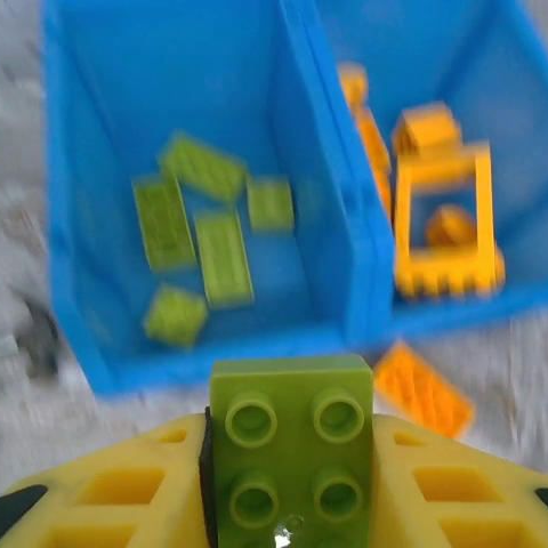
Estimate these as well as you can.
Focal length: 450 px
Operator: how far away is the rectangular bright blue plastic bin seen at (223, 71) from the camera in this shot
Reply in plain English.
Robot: I'd estimate 33.7 centimetres.
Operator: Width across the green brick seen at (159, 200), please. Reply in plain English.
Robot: Around 3.2 centimetres, I'd say.
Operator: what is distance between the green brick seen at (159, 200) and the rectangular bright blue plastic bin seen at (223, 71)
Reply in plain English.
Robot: Somewhere around 11.2 centimetres.
